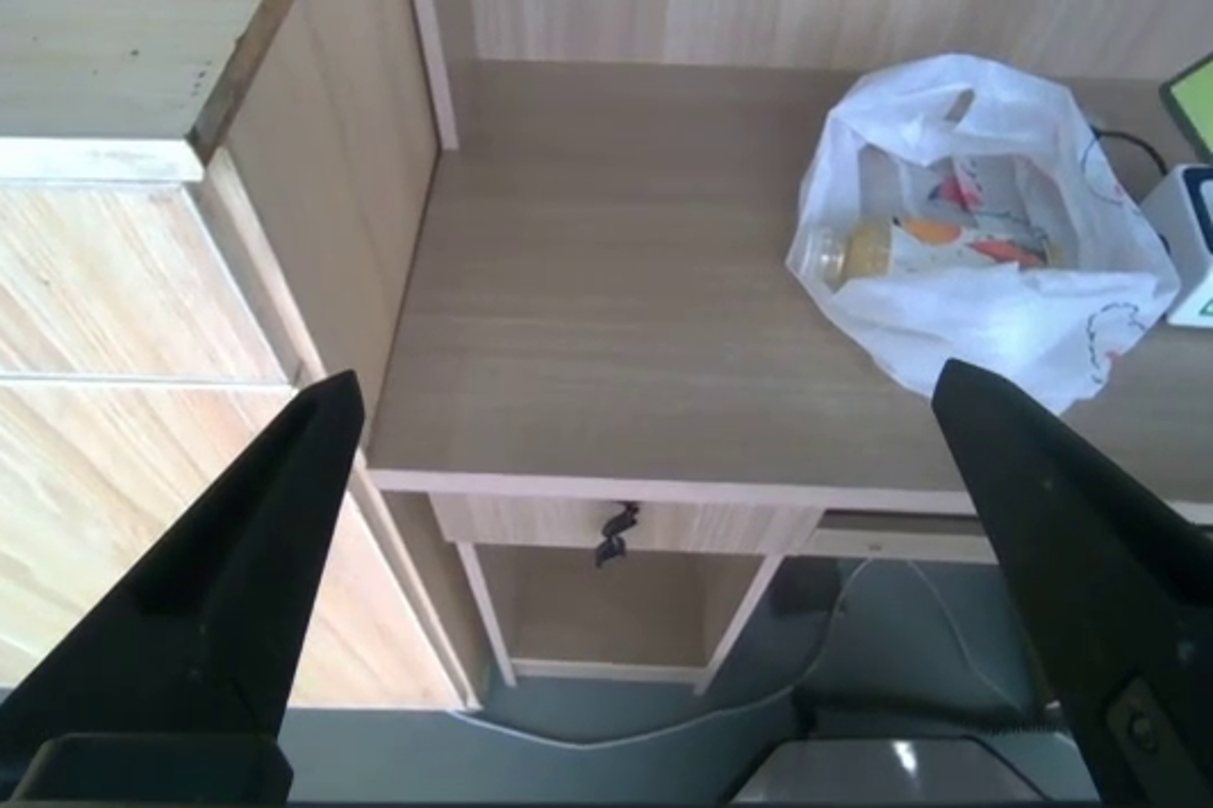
> Pulling the bag at x=956, y=144 to centre it in the picture: is the leading edge its left or right side?
(1) left
(2) right
1
> Which thirds line could the bag at x=956, y=144 reach without crossing the centre of the frame: right or left?
(1) right
(2) left
1
